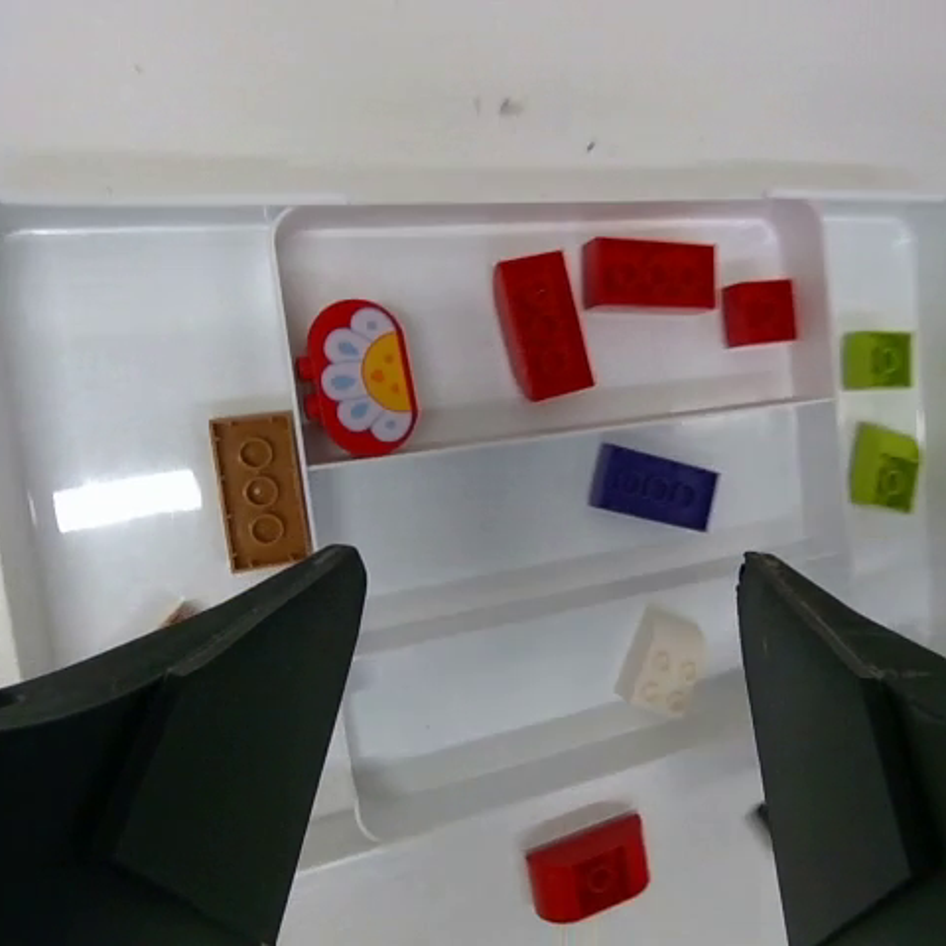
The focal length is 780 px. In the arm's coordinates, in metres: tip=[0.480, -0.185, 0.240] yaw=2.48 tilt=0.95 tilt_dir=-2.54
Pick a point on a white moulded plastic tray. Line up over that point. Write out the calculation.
White moulded plastic tray: at (123, 326)
Where the gripper would land: (374, 519)
Gap right in the picture ~ -0.101 m
Gap up in the picture ~ 0.079 m
Picture right, in the arm's axes = (cos(yaw), sin(yaw)) = (cos(2.48), sin(2.48)) = (-0.789, 0.614)
Picture up, in the arm's axes = (-sin(yaw), cos(yaw)) = (-0.614, -0.789)
Move = gap right * picture right + gap up * picture up = -0.101 * (-0.789, 0.614) + 0.079 * (-0.614, -0.789) = (0.031, -0.124) m
New position = tip + move = (0.480, -0.185) + (0.031, -0.124) = (0.511, -0.309) m
Length of the move = sqrt(0.031**2 + (-0.124)**2) = 0.128 m
Lined up before moving (within 0.02 m)? 0.128 >= 0.02, so no
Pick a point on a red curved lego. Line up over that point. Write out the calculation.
Red curved lego: at (337, 316)
Where the gripper would land: (374, 519)
Gap right in the picture ~ -0.020 m
Gap up in the picture ~ 0.082 m
Picture right, in the arm's axes = (cos(yaw), sin(yaw)) = (cos(2.48), sin(2.48)) = (-0.789, 0.614)
Picture up, in the arm's axes = (-sin(yaw), cos(yaw)) = (-0.614, -0.789)
Move = gap right * picture right + gap up * picture up = -0.020 * (-0.789, 0.614) + 0.082 * (-0.614, -0.789) = (-0.035, -0.077) m
New position = tip + move = (0.480, -0.185) + (-0.035, -0.077) = (0.445, -0.262) m
Length of the move = sqrt((-0.035)**2 + (-0.077)**2) = 0.085 m
Lined up before moving (within 0.02 m)? 0.085 >= 0.02, so no
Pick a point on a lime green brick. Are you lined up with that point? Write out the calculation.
Lime green brick: at (883, 454)
Where the gripper would land: (374, 519)
Gap right in the picture ~ 0.275 m
Gap up in the picture ~ 0.033 m
Picture right, in the arm's axes = (cos(yaw), sin(yaw)) = (cos(2.48), sin(2.48)) = (-0.789, 0.614)
Picture up, in the arm's axes = (-sin(yaw), cos(yaw)) = (-0.614, -0.789)
Move = gap right * picture right + gap up * picture up = 0.275 * (-0.789, 0.614) + 0.033 * (-0.614, -0.789) = (-0.237, 0.143) m
New position = tip + move = (0.480, -0.185) + (-0.237, 0.143) = (0.243, -0.042) m
Length of the move = sqrt((-0.237)**2 + 0.143**2) = 0.277 m
Lined up (within 0.02 m)? 0.277 >= 0.02, so no
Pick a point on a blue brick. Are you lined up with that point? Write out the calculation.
Blue brick: at (639, 483)
Where the gripper would land: (374, 519)
Gap right in the picture ~ 0.125 m
Gap up in the picture ~ 0.016 m
Picture right, in the arm's axes = (cos(yaw), sin(yaw)) = (cos(2.48), sin(2.48)) = (-0.789, 0.614)
Picture up, in the arm's axes = (-sin(yaw), cos(yaw)) = (-0.614, -0.789)
Move = gap right * picture right + gap up * picture up = 0.125 * (-0.789, 0.614) + 0.016 * (-0.614, -0.789) = (-0.108, 0.064) m
New position = tip + move = (0.480, -0.185) + (-0.108, 0.064) = (0.372, -0.121) m
Length of the move = sqrt((-0.108)**2 + 0.064**2) = 0.126 m
Lined up (within 0.02 m)? 0.126 >= 0.02, so no
